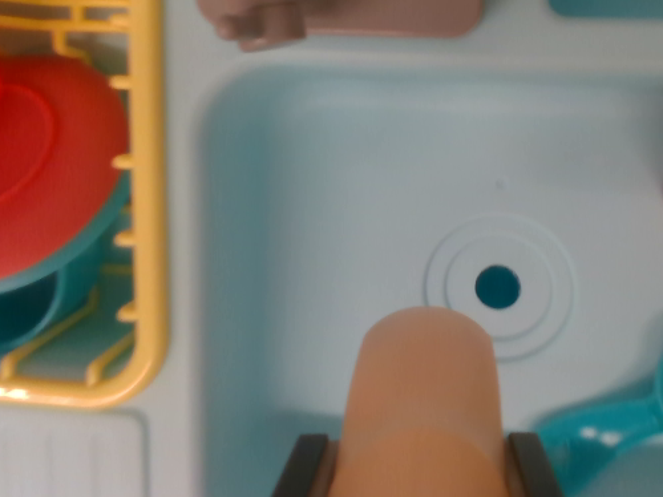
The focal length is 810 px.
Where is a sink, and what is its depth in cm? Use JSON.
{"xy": [310, 192], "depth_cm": 32.2}
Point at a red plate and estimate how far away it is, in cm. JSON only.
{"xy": [51, 172], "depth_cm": 27.7}
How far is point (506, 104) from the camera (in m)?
0.311
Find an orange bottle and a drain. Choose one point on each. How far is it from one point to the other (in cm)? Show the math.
Orange bottle: at (427, 391), depth ≈ 13.1 cm
Drain: at (497, 287), depth ≈ 32.1 cm
Offset in the image plane ≈ 3.0 cm
Depth offset = 32.1 - 13.1 = 19.0 cm
Straight-line distance = √(offset in the image plane² + depth offset²) = √(3.0² + 19.0²) = 19.2 cm
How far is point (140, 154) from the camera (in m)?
0.256
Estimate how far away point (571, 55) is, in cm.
24.5
